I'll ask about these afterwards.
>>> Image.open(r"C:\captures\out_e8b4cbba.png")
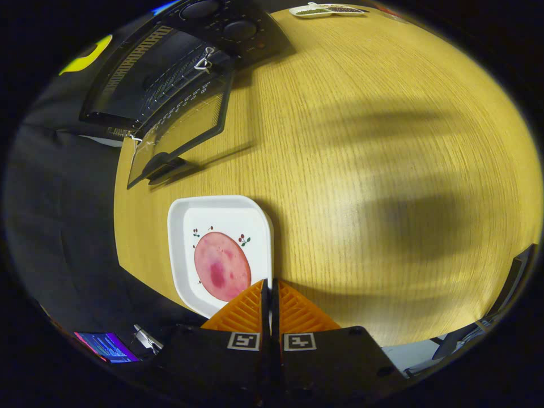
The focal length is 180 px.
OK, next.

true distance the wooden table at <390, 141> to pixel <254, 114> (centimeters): 13.5
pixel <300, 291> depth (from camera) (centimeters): 14.3
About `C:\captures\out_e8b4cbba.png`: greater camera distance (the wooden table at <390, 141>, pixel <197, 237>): pixel <197, 237>
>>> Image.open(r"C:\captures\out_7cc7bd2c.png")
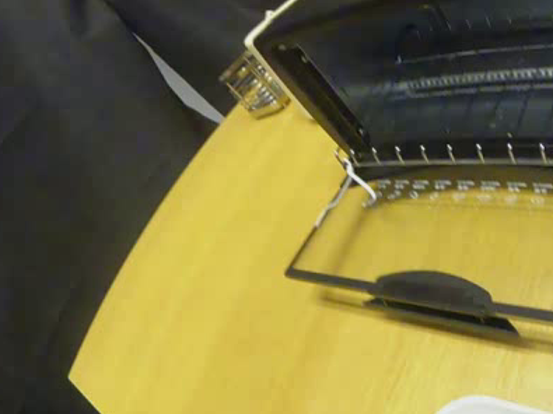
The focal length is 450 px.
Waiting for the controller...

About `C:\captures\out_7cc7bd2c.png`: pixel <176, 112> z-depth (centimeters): 79.3
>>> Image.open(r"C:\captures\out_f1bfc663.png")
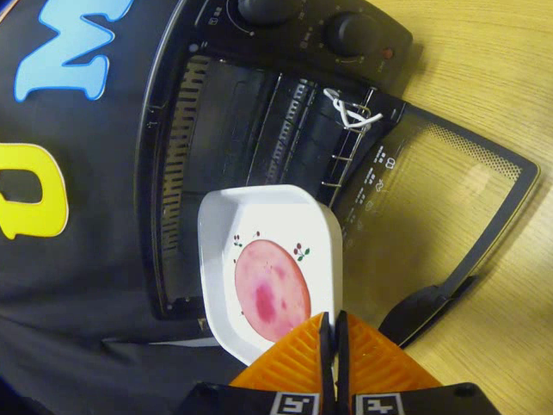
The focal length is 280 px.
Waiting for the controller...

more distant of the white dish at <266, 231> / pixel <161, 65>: white dish at <266, 231>
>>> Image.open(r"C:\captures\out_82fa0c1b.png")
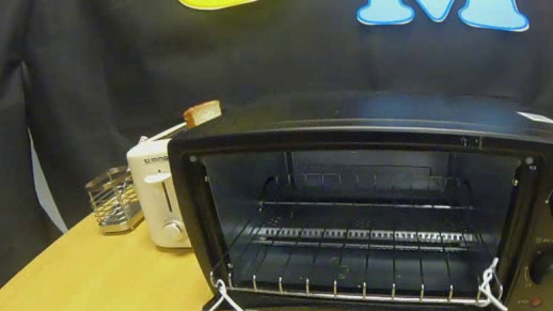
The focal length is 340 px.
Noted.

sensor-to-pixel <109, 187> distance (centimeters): 49.7
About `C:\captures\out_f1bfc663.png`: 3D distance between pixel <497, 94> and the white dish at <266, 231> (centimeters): 19.4
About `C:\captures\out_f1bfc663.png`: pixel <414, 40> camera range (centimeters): 18.0
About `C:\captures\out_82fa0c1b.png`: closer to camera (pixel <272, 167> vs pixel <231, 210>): pixel <231, 210>
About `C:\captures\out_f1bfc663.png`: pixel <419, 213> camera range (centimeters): 18.2
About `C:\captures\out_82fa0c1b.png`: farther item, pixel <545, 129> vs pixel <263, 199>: pixel <263, 199>
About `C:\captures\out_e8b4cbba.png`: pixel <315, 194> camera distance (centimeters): 14.0
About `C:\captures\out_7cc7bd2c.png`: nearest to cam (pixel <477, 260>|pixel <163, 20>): pixel <477, 260>
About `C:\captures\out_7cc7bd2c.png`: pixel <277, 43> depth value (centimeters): 29.6
